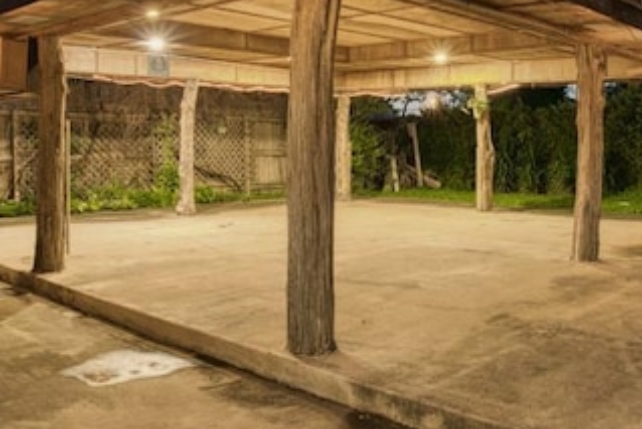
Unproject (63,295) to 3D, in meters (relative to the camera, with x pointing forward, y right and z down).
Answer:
(6.48, -2.26, 0.68)

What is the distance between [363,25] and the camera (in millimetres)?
8187

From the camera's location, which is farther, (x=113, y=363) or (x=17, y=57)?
(x=17, y=57)

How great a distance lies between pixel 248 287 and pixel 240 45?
392 centimetres

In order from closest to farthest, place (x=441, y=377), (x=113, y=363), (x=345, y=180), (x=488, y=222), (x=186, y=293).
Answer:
(x=441, y=377)
(x=113, y=363)
(x=186, y=293)
(x=488, y=222)
(x=345, y=180)

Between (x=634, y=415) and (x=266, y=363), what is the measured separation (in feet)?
7.01

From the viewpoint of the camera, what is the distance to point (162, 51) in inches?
421

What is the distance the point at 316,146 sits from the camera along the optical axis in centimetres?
421

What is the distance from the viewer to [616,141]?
1392 centimetres

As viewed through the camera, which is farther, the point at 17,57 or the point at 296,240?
the point at 17,57

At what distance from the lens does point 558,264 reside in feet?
23.2

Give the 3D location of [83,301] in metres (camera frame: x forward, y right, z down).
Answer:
(6.18, -1.99, 0.71)

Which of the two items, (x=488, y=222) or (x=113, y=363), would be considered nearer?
(x=113, y=363)

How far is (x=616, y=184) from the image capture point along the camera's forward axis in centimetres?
1414

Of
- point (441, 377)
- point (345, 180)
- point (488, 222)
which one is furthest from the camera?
point (345, 180)

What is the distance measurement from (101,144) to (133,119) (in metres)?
0.82

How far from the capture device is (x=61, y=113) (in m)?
6.93

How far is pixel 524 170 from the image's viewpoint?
611 inches

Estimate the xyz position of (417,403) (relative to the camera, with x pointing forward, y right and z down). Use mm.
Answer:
(3534, 492, 933)

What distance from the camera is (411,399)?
3565 millimetres

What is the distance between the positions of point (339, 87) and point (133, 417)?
1067 cm

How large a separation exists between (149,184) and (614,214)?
30.0ft

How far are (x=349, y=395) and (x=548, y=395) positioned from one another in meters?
1.06
